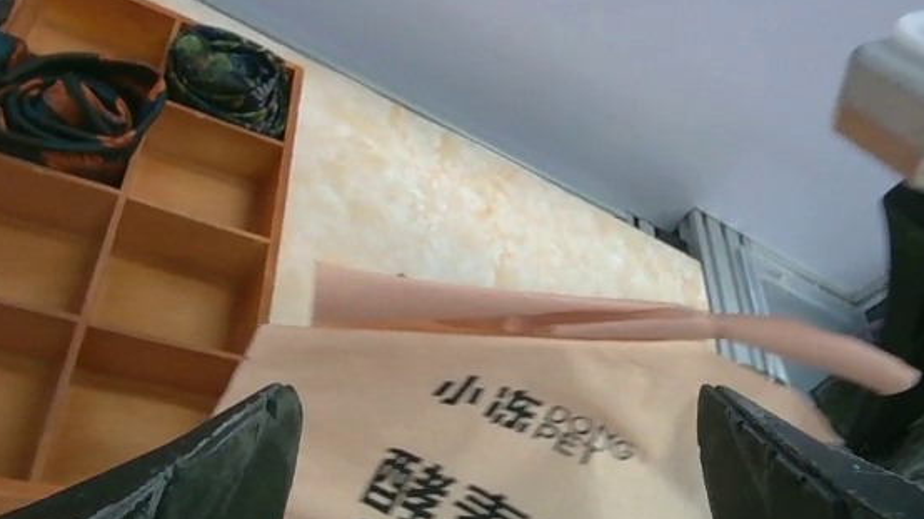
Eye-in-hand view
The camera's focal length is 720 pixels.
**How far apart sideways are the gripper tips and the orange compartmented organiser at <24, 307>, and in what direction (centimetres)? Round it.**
The left/right gap between the gripper fingers and the orange compartmented organiser at <24, 307> measures 22 centimetres to the left.

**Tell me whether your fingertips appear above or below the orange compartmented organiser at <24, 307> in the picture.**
In the picture, the fingertips are below the orange compartmented organiser at <24, 307>.

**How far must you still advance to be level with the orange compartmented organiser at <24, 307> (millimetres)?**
The approach-axis offset between the TCP and the orange compartmented organiser at <24, 307> is 134 millimetres.

